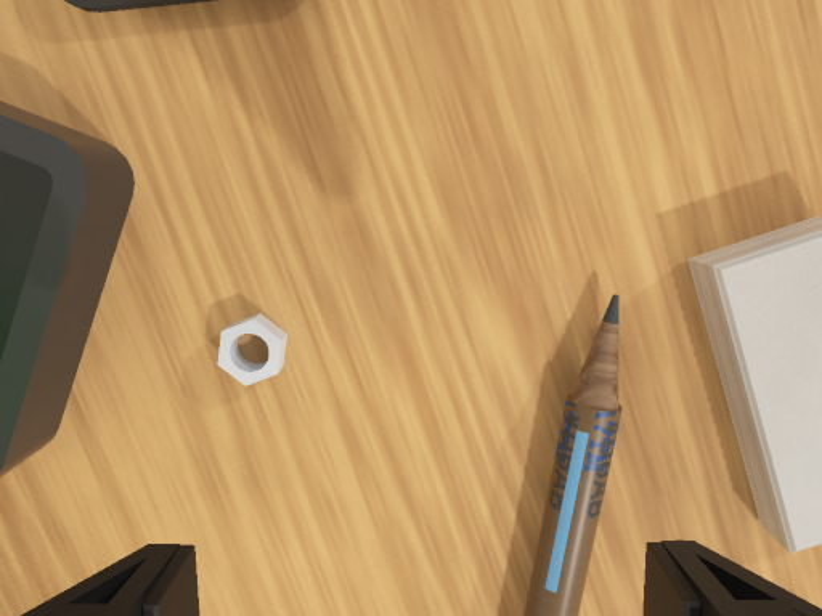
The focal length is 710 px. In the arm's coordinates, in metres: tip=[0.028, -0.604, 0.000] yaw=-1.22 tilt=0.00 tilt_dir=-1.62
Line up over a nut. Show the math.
Nut: at (243, 366)
Going straight down, the gripper lands at: (417, 403)
Offset right in the image ≈ -0.047 m
Offset up in the image ≈ 0.013 m
Image right, in the arm's axes = (cos(yaw), sin(yaw)) = (cos(-1.22), sin(-1.22)) = (0.344, -0.939)
Image up, in the arm's axes = (-sin(yaw), cos(yaw)) = (0.939, 0.344)
Move = offset right × image right + offset up × image up = -0.047 × (0.344, -0.939) + 0.013 × (0.939, 0.344) = (-0.004, 0.049) m
Target = tip + move = (0.028, -0.604) + (-0.004, 0.049) = (0.024, -0.555) m
Distance to move = √((-0.004)² + 0.049²) = 0.049 m
Lined up before the move (within 0.02 m)? 0.049 ≥ 0.02, so no
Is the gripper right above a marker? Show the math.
Marker: at (578, 478)
Going straight down, the gripper lands at: (417, 403)
Offset right in the image ≈ 0.042 m
Offset up in the image ≈ -0.016 m
Image right, in the arm's axes = (cos(yaw), sin(yaw)) = (cos(-1.22), sin(-1.22)) = (0.344, -0.939)
Image up, in the arm's axes = (-sin(yaw), cos(yaw)) = (0.939, 0.344)
Move = offset right × image right + offset up × image up = 0.042 × (0.344, -0.939) + (-0.016) × (0.939, 0.344) = (-0.001, -0.045) m
Target = tip + move = (0.028, -0.604) + (-0.001, -0.045) = (0.027, -0.649) m
Distance to move = √((-0.001)² + (-0.045)²) = 0.045 m
Lined up (within 0.02 m)? 0.045 ≥ 0.02, so no
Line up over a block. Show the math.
Block: at (773, 368)
Going straight down, the gripper lands at: (417, 403)
Offset right in the image ≈ 0.088 m
Offset up in the image ≈ 0.015 m
Image right, in the arm's axes = (cos(yaw), sin(yaw)) = (cos(-1.22), sin(-1.22)) = (0.344, -0.939)
Image up, in the arm's axes = (-sin(yaw), cos(yaw)) = (0.939, 0.344)
Move = offset right × image right + offset up × image up = 0.088 × (0.344, -0.939) + 0.015 × (0.939, 0.344) = (0.044, -0.077) m
Target = tip + move = (0.028, -0.604) + (0.044, -0.077) = (0.072, -0.681) m
Distance to move = √(0.044² + (-0.077)²) = 0.089 m
Lined up before the move (within 0.02 m)? 0.089 ≥ 0.02, so no
